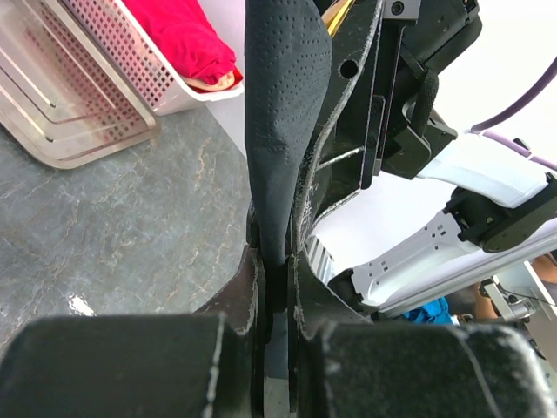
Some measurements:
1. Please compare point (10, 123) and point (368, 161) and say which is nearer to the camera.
Point (368, 161) is the nearer one.
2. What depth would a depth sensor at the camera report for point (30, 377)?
Around 3.0 centimeters.
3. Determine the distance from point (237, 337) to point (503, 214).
I'd say 47.4 centimeters.
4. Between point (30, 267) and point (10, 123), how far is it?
17.5 centimeters
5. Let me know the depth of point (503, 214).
The camera is 42.4 centimeters from point (503, 214).
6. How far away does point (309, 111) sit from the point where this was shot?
Roughly 9.8 centimeters.
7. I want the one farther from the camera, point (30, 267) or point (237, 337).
Point (30, 267) is more distant.
